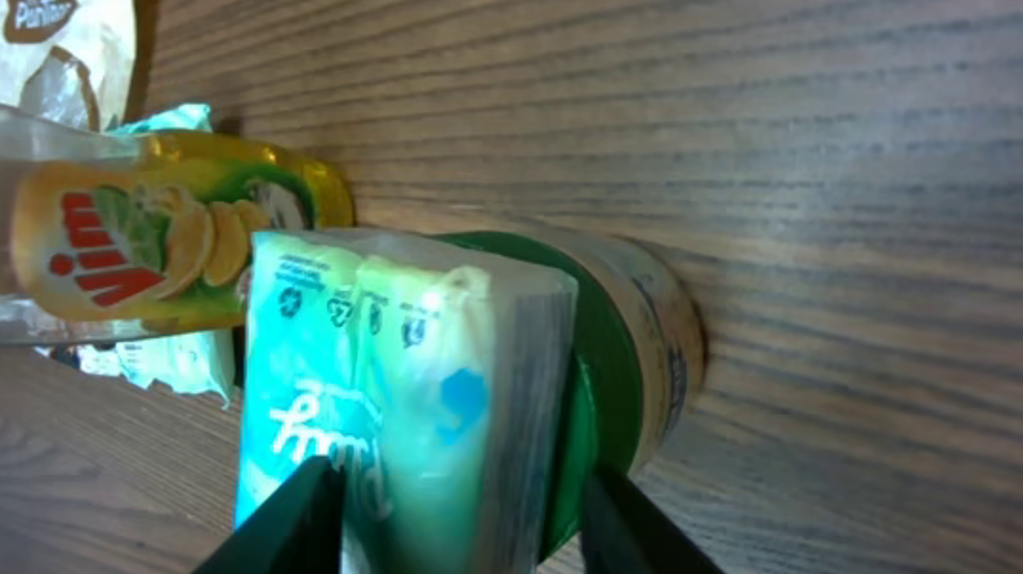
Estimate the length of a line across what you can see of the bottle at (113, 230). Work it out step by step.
Actual size ≈ 5.6 cm
Endpoints: (113, 135), (113, 339)
Size in pixels = 339 - 135 = 204 px
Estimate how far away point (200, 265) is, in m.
0.181
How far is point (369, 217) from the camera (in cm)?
23.0
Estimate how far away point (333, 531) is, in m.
0.074
